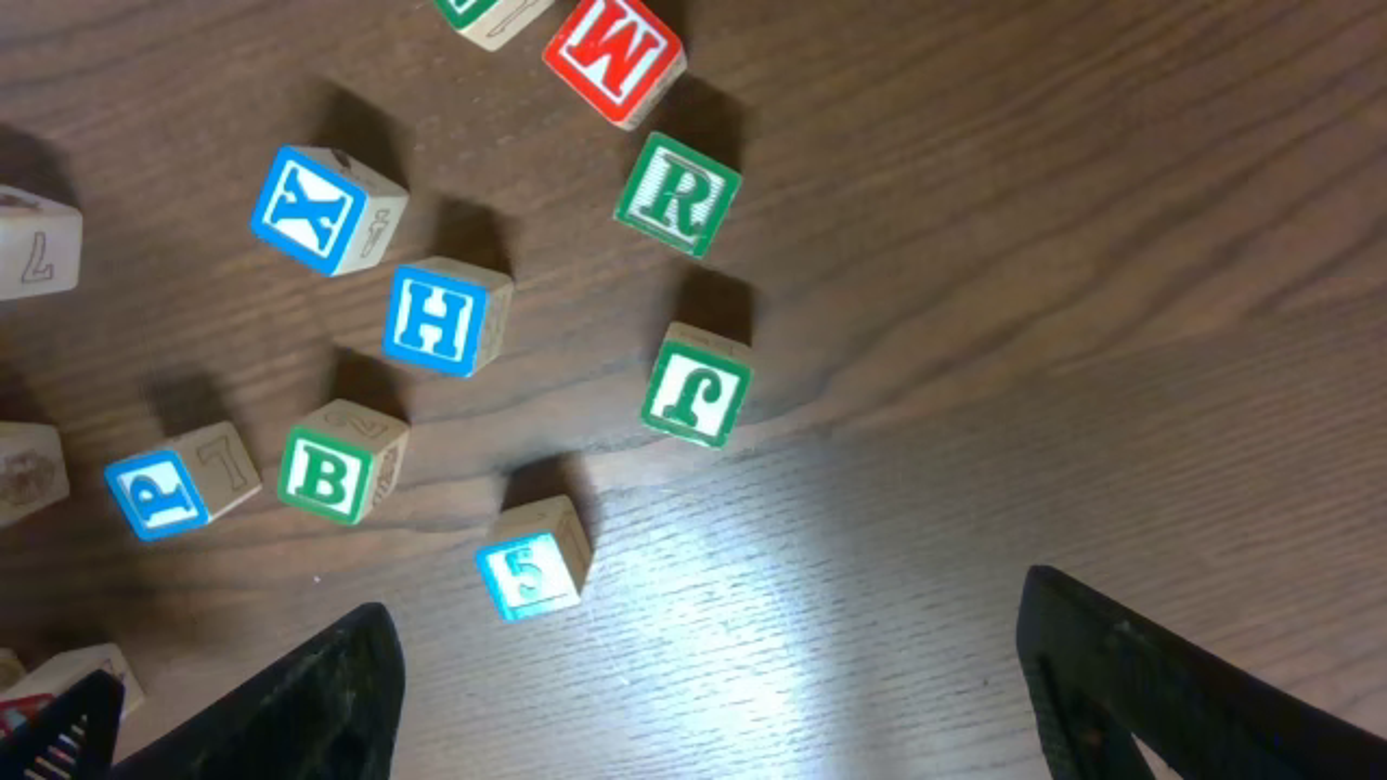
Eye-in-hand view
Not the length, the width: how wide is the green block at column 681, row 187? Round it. 0.03 m.
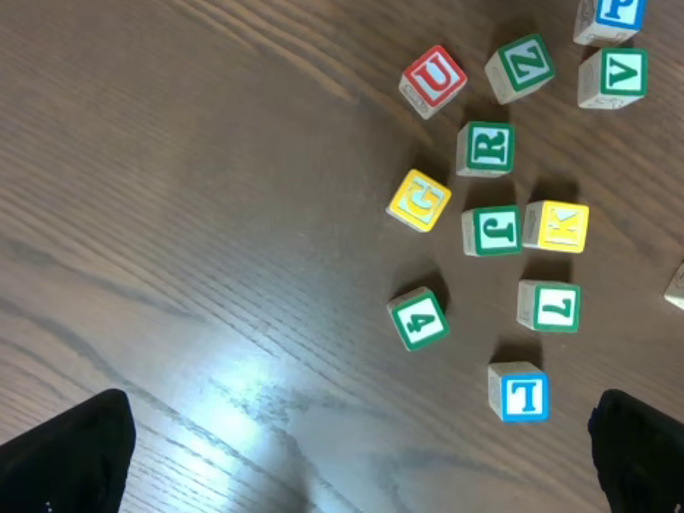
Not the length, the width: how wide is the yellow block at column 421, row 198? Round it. 0.03 m.
